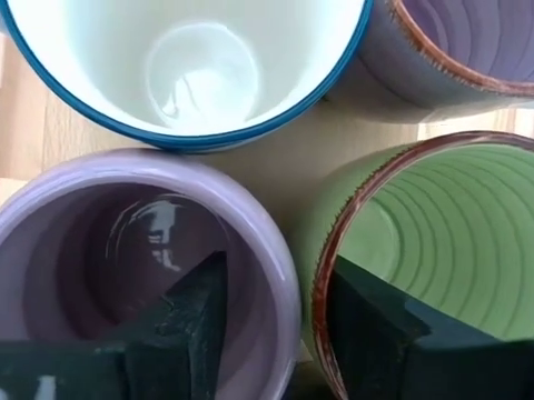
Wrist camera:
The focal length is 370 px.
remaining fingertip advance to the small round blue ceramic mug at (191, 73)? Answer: 10 centimetres
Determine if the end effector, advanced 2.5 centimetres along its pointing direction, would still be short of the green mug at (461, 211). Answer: yes
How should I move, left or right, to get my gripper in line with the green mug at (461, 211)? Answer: right
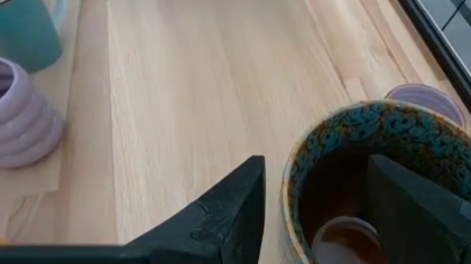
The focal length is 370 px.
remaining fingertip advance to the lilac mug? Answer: 24 centimetres
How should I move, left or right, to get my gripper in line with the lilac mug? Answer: left
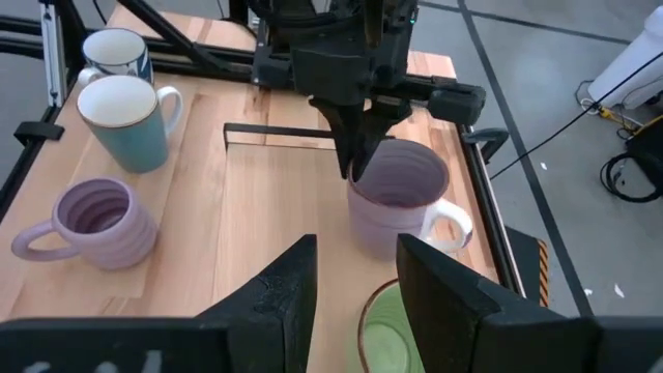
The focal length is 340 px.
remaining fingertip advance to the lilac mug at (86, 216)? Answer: 28 centimetres
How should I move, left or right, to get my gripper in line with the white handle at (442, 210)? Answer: right
